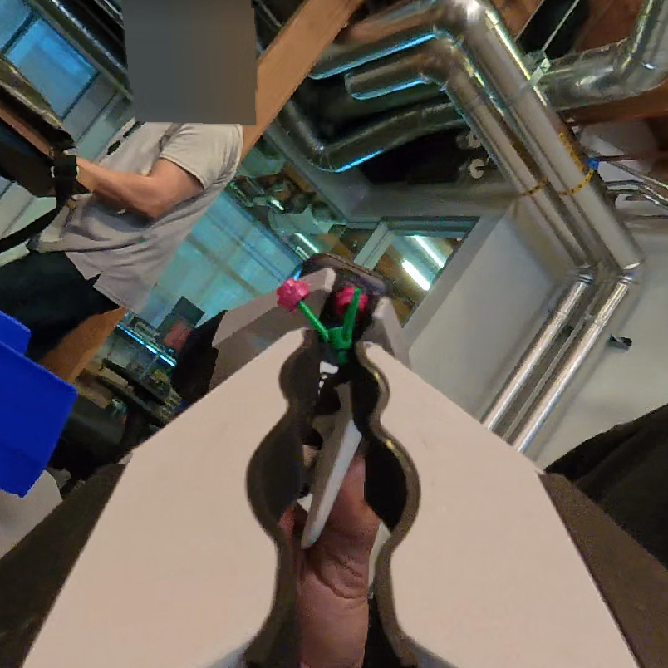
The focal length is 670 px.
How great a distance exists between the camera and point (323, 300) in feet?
0.506

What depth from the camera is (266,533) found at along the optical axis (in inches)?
3.22

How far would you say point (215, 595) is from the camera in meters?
0.073

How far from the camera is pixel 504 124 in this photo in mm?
3081

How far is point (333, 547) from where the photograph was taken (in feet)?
0.737

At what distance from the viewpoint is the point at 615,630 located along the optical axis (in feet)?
0.225

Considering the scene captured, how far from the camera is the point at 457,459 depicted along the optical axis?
0.313 ft
